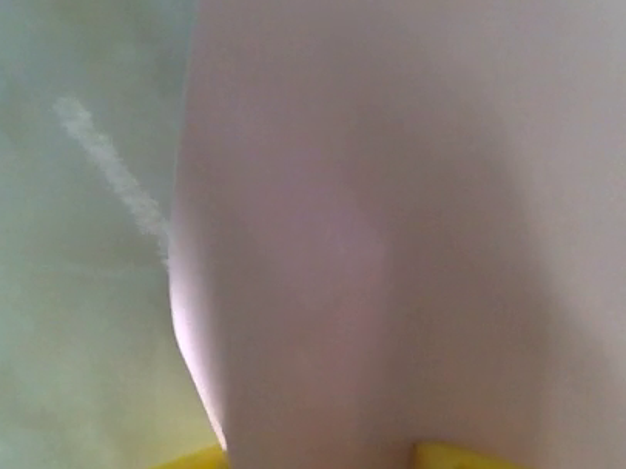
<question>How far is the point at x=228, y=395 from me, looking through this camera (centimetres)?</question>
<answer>Approximately 8.5 cm</answer>
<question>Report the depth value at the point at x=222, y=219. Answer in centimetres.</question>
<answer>Approximately 8.0 cm</answer>
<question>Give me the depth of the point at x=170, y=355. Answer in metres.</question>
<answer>Approximately 0.089 m</answer>
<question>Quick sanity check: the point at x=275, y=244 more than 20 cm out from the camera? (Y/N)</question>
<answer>N</answer>
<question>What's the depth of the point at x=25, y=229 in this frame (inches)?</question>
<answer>Approximately 3.4 in</answer>
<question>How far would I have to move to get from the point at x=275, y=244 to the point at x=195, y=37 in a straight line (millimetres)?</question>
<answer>Approximately 28 mm</answer>
